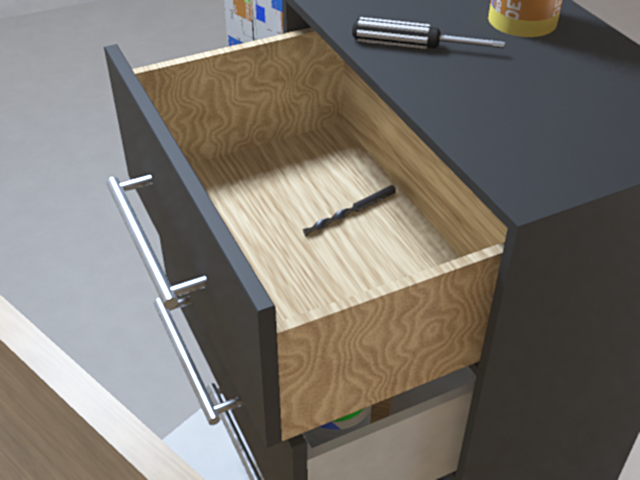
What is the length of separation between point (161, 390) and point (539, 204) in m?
1.629

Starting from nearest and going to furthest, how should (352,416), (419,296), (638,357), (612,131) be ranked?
(419,296) < (612,131) < (352,416) < (638,357)

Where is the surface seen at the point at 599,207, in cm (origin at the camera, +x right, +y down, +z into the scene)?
(18.7, -2.2, 55.7)

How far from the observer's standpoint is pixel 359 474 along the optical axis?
0.673 meters

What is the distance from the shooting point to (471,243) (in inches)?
27.66

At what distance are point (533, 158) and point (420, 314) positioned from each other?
135 mm

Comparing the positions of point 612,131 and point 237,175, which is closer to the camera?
point 612,131

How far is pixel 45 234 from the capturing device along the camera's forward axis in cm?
244.9

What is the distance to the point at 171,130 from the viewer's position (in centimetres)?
78.9

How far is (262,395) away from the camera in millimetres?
545

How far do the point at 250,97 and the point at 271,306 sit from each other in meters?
0.362

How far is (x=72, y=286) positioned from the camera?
2.293 metres

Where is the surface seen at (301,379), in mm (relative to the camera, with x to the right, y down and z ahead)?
(-12, 93, 555)

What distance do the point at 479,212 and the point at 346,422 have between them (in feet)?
0.655

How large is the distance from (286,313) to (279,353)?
151 mm

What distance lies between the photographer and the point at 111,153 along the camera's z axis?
2.743m

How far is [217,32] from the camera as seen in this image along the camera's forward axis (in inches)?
131.58

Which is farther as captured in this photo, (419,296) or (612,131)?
(612,131)

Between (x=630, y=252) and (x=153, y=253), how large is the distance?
0.354 meters

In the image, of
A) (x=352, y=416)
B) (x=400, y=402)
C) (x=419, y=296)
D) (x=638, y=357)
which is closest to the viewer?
(x=419, y=296)

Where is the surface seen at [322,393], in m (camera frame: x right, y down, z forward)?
(0.002, 0.106, 0.576)

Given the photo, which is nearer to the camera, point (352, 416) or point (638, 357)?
point (352, 416)

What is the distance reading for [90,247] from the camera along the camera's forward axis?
7.903 feet
